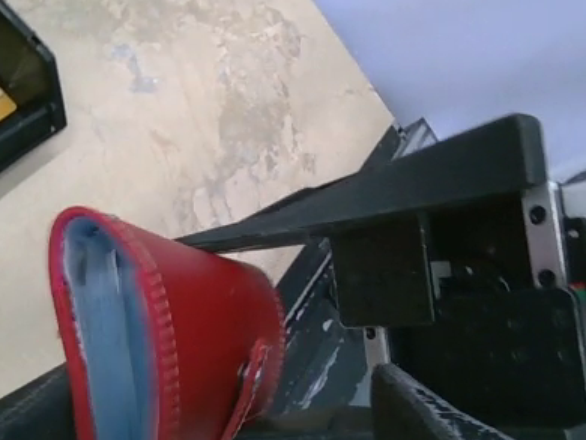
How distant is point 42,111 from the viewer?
46.5 centimetres

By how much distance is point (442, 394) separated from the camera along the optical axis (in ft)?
0.658

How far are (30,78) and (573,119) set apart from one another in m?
0.700

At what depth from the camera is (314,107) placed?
0.783m

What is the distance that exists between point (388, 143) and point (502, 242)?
27.10 inches

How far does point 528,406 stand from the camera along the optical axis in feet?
0.583

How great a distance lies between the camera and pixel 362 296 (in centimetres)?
22.3

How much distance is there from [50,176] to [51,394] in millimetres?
420

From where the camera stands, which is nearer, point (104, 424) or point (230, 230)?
point (104, 424)

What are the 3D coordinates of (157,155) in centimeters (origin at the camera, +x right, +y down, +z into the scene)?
(-13.5, -6.3, 58.2)

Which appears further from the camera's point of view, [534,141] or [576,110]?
[576,110]

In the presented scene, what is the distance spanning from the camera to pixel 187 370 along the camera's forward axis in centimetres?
13.5

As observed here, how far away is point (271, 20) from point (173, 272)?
0.693 metres

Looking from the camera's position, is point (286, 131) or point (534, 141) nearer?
point (534, 141)

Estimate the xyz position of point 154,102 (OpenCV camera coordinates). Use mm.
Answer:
(-142, -118, 603)

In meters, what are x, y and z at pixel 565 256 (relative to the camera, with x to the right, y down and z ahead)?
(0.082, 0.011, 0.179)

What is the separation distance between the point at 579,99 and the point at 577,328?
0.741 m

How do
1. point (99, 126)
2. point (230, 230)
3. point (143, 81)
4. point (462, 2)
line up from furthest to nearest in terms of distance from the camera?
1. point (462, 2)
2. point (143, 81)
3. point (99, 126)
4. point (230, 230)

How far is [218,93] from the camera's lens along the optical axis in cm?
66.9

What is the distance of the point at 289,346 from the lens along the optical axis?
24.29 inches

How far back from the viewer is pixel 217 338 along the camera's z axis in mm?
151

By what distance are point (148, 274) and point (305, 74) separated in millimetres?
694

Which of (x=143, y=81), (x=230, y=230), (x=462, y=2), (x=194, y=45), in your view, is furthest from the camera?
(x=462, y=2)
